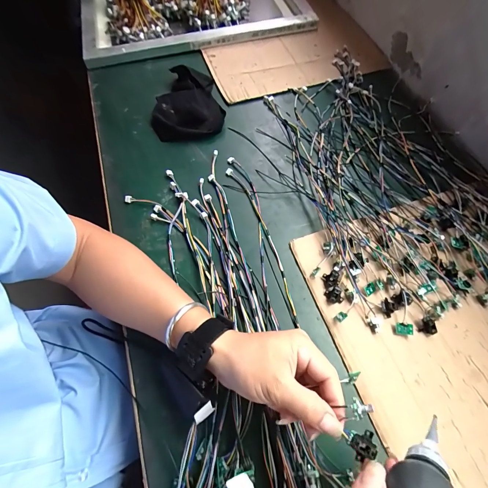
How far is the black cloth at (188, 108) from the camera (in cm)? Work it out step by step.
Edge pixels: (182, 64), (182, 141)
Real span ≈ 14.5 cm
Span in the image = 141 − 64 = 77 px
Focal length ≈ 280 px
Depth = focal length × real span / span in the image = 280 × 14.5 / 77 = 52.7 cm
